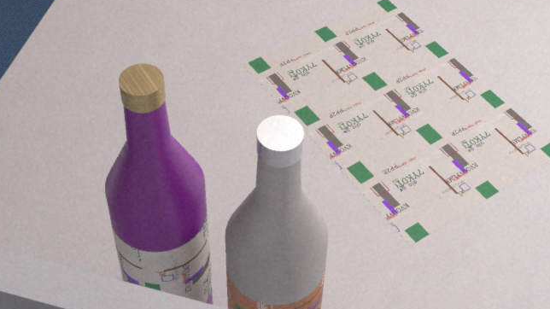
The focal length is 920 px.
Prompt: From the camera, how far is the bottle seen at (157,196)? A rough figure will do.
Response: 674 mm.

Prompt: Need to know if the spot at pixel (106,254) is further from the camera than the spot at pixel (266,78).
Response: No.

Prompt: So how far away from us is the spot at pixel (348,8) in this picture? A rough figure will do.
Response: 1117 mm.

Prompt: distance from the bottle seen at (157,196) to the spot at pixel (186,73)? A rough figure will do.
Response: 388 mm.

